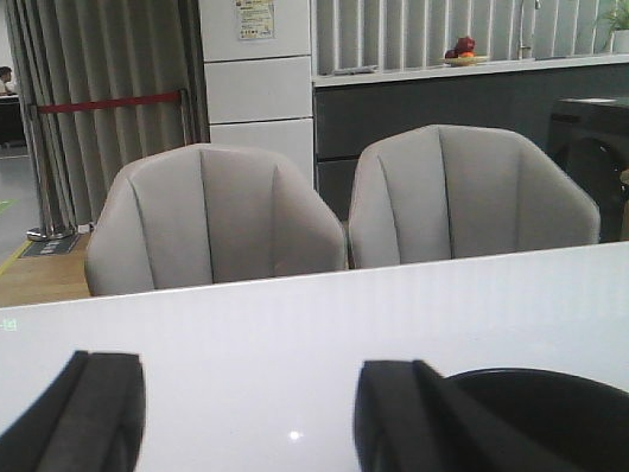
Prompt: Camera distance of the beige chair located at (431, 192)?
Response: Depth: 120.5cm.

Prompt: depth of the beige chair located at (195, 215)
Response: 116.8cm.

